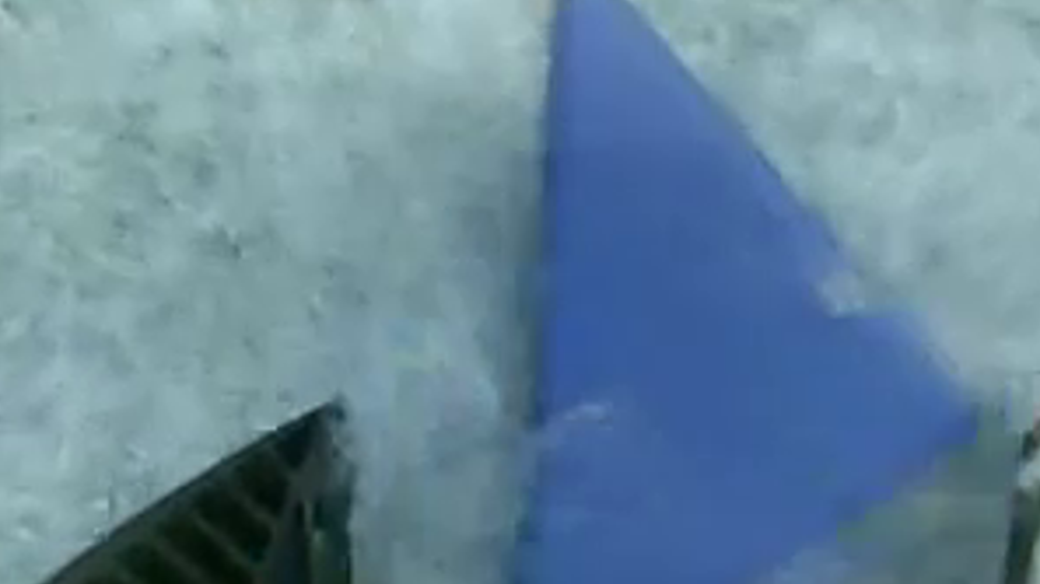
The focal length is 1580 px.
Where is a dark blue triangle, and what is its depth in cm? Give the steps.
Location: (691, 337)
Edges: (532, 343), (961, 382)
Size in pixels = √((961 − 532)² + (382 − 343)²) = 431 px
Real size ≈ 3.1 cm
Depth = focal length × real size ÷ size in pixels = 1580 × 3.1 ÷ 431 = 11.4 cm
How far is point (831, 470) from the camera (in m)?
0.12
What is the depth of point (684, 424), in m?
0.12
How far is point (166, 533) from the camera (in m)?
0.11
